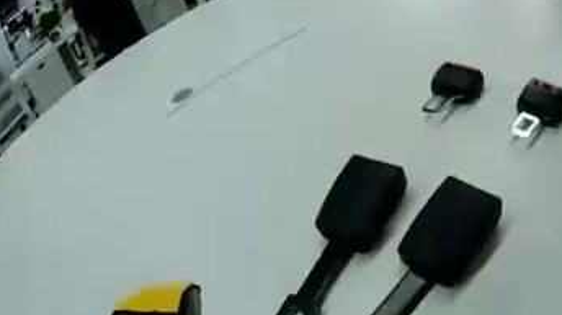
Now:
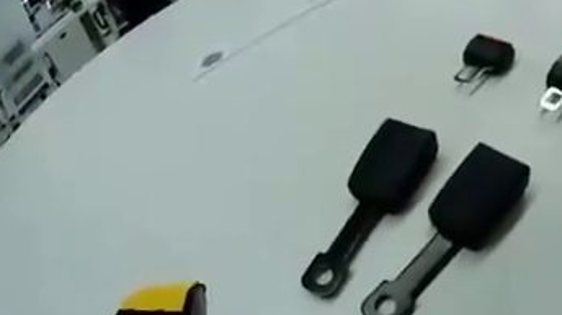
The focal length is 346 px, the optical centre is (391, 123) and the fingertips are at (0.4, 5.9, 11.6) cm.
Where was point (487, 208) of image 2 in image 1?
[459, 242]
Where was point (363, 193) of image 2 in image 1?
[331, 232]
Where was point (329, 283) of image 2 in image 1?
out of view
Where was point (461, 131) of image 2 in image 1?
[430, 163]
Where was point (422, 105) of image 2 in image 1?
[389, 136]
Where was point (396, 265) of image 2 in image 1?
[368, 304]
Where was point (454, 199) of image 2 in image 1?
[425, 236]
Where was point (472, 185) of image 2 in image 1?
[443, 220]
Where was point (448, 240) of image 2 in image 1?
[420, 278]
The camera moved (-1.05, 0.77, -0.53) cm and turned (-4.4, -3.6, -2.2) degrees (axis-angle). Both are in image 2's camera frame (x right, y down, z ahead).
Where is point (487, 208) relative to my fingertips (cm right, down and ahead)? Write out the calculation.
Same point in image 1: (459, 242)
Lens distortion: too large to triangulate
Depth by eye ≈ 23.0 cm
Right of the camera ≈ 6.7 cm
Down from the camera ≈ 5.9 cm
From the fingertips = (right, down, depth) - fingertips = (6.7, 5.9, 23.0) - (0.4, 5.9, 11.6) = (6.3, 0.0, 11.4) cm
Between the fingers? no
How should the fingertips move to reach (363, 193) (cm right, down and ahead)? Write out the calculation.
Same point in image 1: (331, 232)
Lens distortion: too large to triangulate
Depth by eye ≈ 26.1 cm
Right of the camera = (x - centre x) · depth / focal length = (363 - 391) · 26.1 / 346 = -2.1 cm
Down from the camera = (y - centre y) · depth / focal length = (193 - 123) · 26.1 / 346 = 5.3 cm
From the fingertips = (right, down, depth) - fingertips = (-2.1, 5.3, 26.1) - (0.4, 5.9, 11.6) = (-2.5, -0.6, 14.5) cm
Between the fingers? no
